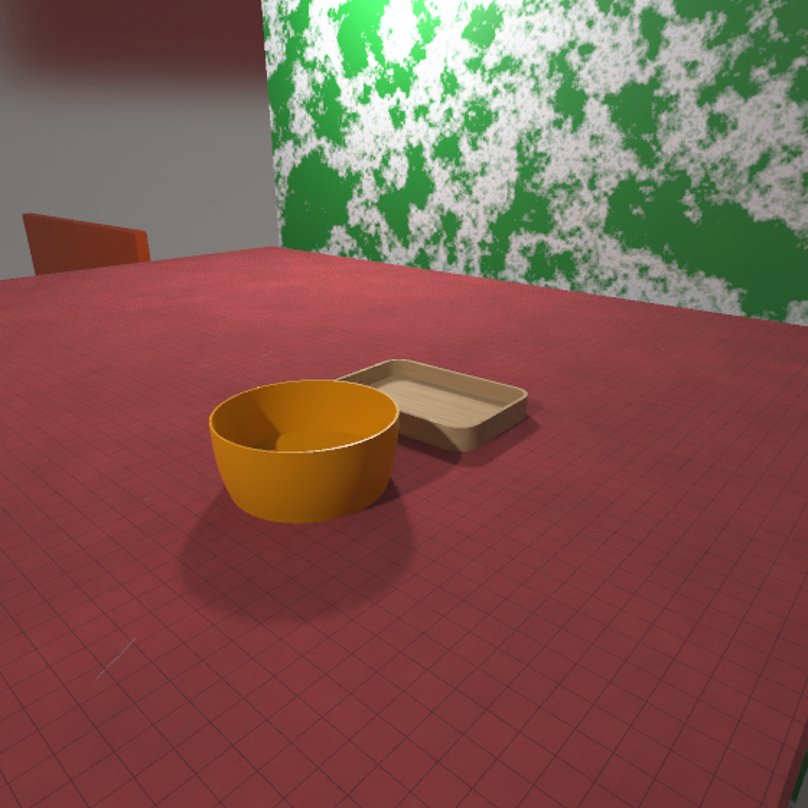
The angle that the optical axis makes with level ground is 22°.
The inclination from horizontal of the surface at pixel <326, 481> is 84°.
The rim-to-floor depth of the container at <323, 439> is 0.027 m.
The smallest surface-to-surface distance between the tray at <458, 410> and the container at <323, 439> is 0.027 m.
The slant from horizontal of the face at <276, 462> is 89°.
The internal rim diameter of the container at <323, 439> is 0.082 m.
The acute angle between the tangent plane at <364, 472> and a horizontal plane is 84°.
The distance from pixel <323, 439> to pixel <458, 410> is 0.091 m.
